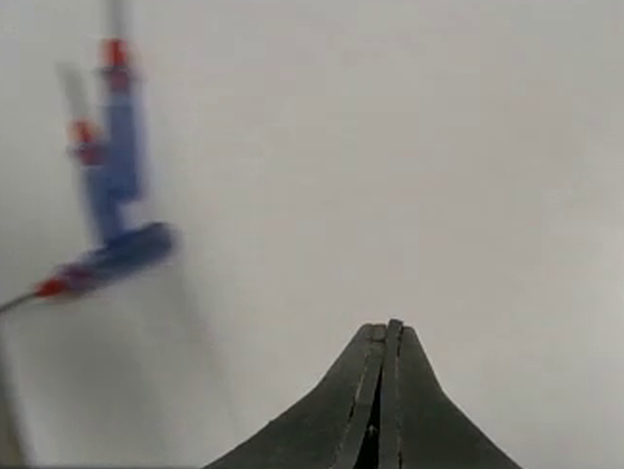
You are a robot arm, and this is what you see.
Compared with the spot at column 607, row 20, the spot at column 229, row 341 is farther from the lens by 6.0 cm.
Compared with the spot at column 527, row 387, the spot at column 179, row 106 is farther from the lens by 17.4 cm.
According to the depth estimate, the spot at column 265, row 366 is 43.5 cm from the camera.
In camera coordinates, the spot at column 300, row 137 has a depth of 47.3 cm.
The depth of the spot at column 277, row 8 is 51.5 cm.
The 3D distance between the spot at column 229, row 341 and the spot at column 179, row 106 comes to 17.4 cm.
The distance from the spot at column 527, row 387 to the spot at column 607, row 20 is 20.3 cm.
